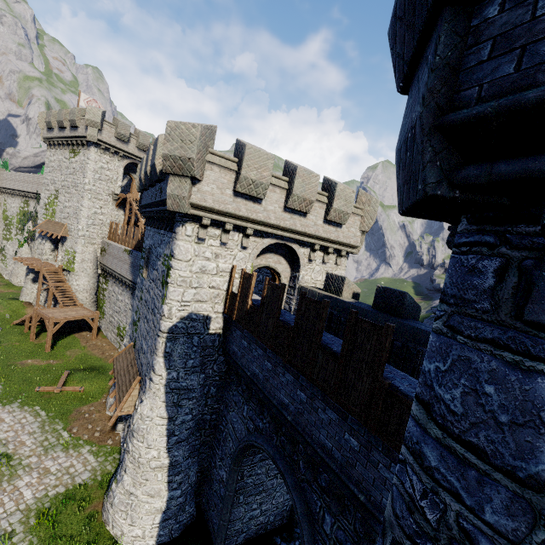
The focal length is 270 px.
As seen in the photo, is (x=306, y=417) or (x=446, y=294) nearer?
(x=446, y=294)

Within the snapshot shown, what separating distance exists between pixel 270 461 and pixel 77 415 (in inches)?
551

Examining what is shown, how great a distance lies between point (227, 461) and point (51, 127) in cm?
3873

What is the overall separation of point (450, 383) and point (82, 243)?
35412 millimetres

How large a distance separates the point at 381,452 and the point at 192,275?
8.83m

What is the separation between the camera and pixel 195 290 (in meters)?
11.6

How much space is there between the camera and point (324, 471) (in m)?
6.80

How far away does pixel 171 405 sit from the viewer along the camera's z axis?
11570 mm

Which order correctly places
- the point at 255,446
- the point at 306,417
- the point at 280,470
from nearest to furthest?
1. the point at 306,417
2. the point at 280,470
3. the point at 255,446

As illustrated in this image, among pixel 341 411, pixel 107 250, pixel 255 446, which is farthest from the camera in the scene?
pixel 107 250

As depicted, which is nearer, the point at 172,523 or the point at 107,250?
the point at 172,523

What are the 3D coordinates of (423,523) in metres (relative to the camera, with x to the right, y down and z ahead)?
(1.26, 2.09, 2.27)

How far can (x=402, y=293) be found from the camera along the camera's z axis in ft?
33.2

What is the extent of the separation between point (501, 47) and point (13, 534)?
19231 millimetres

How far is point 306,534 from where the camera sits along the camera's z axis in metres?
7.39

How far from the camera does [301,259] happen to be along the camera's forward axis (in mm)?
14148

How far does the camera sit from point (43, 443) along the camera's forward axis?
50.4 ft

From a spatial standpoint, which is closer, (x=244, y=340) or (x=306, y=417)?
(x=306, y=417)

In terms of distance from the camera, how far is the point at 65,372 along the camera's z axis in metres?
21.5

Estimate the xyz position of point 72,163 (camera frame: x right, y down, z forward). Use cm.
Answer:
(-2204, -1208, 3008)

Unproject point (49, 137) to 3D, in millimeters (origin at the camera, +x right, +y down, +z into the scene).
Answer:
(-25805, -15641, 31578)

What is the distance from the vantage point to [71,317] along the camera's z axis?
2534 centimetres

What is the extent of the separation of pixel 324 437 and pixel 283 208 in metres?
9.16
